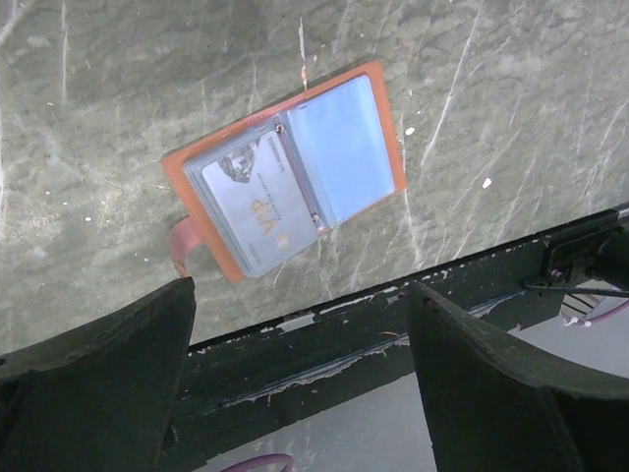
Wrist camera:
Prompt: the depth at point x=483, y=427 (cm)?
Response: 8.1 cm

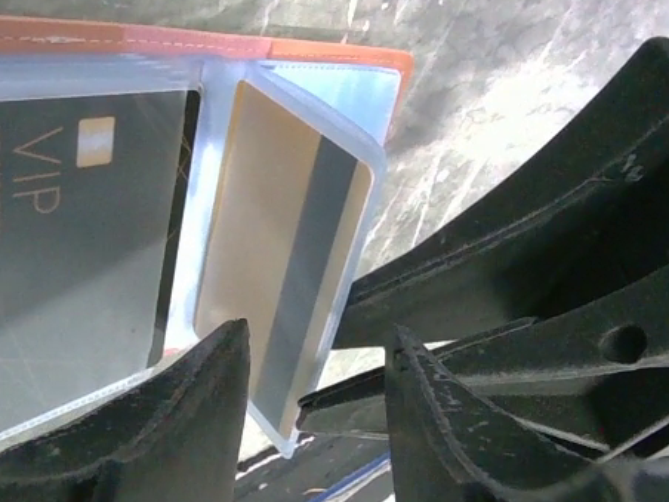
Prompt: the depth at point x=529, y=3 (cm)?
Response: 26.2 cm

